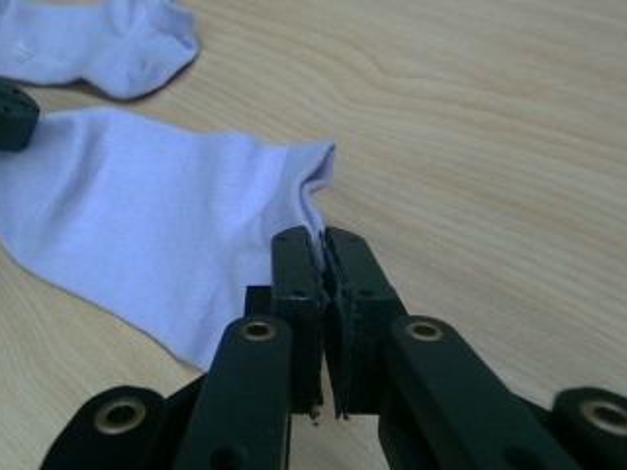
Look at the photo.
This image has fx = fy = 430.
**Question:** Where along the depth axis is the pale lilac sock at column 147, row 235, counting from the camera? Use a full sentence.
**Answer:** The camera sees the pale lilac sock at column 147, row 235 at a depth of 17.0 cm.

**Question:** What is the distance between the camera and the spot at pixel column 590, row 281? Use a full sentence.
**Answer:** In this image, the depth of the spot at pixel column 590, row 281 is roughly 15.0 cm.

**Question:** Please tell me whether the spot at pixel column 392, row 226 or the spot at pixel column 418, row 102 is farther from the camera. Use a full sentence.
**Answer:** Between the spot at pixel column 418, row 102 and the spot at pixel column 392, row 226, the one that lies farther from the camera is the spot at pixel column 418, row 102.

